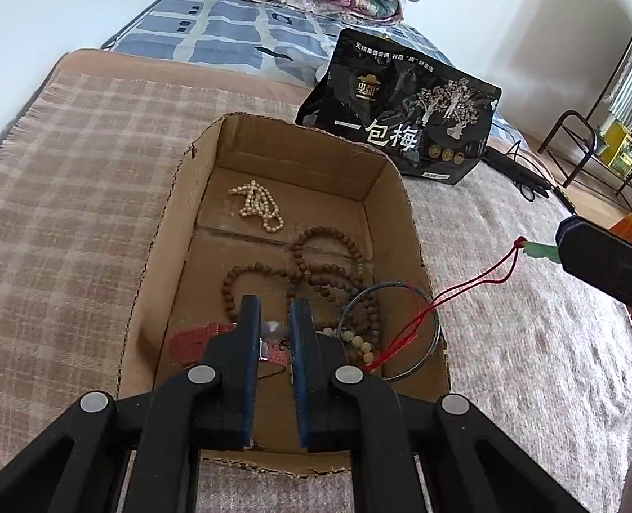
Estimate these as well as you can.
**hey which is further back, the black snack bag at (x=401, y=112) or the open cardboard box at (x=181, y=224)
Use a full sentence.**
Of the black snack bag at (x=401, y=112) and the open cardboard box at (x=181, y=224), the camera is farther from the black snack bag.

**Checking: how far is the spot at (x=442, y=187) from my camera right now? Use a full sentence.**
The spot at (x=442, y=187) lies at roughly 43.9 centimetres from the camera.

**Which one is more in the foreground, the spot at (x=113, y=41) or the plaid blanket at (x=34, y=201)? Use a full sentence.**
Of the plaid blanket at (x=34, y=201) and the spot at (x=113, y=41), the one nearer the lens is the plaid blanket at (x=34, y=201).

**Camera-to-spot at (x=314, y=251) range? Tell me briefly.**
The spot at (x=314, y=251) is at a depth of 28.8 centimetres.

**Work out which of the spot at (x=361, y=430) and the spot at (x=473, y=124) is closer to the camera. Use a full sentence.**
The nearer to the camera, of the spot at (x=361, y=430) and the spot at (x=473, y=124), is the spot at (x=361, y=430).

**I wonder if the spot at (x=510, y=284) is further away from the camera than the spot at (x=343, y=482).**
yes

